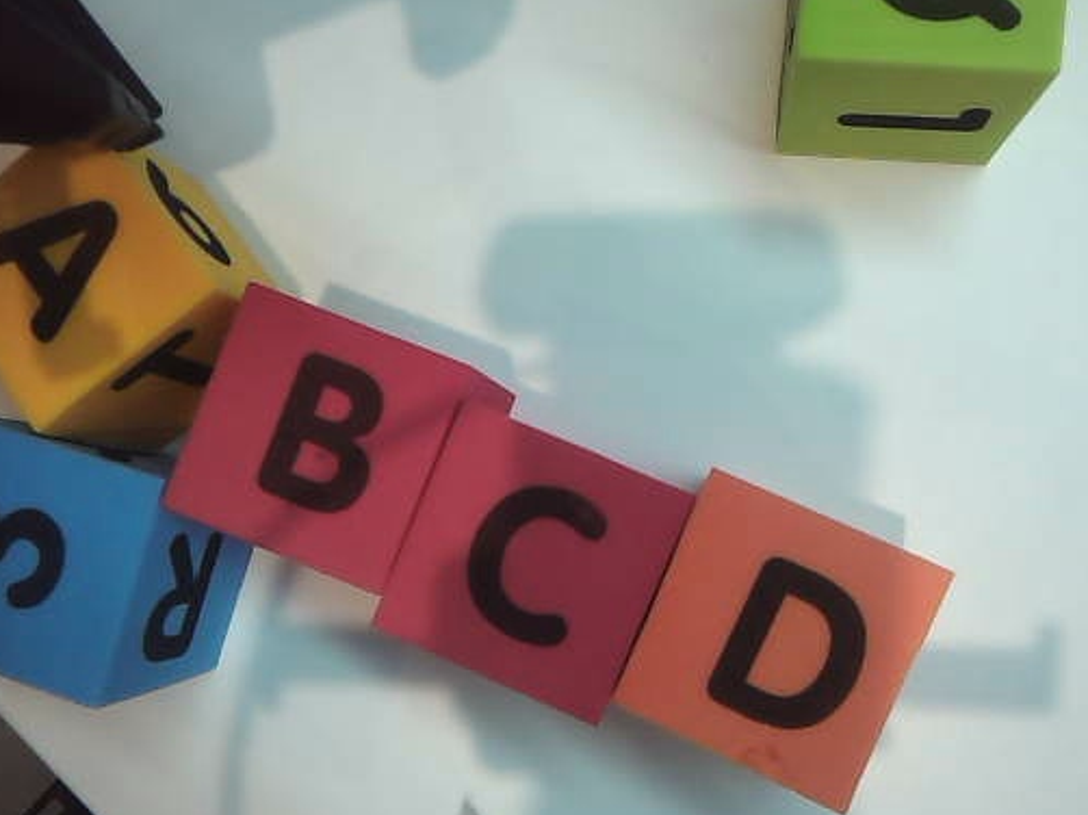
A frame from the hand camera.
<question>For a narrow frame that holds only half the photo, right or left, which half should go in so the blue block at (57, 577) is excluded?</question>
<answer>Right</answer>
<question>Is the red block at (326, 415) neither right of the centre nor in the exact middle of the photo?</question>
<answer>Yes</answer>
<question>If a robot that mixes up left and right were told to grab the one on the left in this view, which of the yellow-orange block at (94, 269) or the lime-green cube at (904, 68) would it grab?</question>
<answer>The lime-green cube</answer>
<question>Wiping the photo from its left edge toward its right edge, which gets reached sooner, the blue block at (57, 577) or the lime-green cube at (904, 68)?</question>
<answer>The blue block</answer>
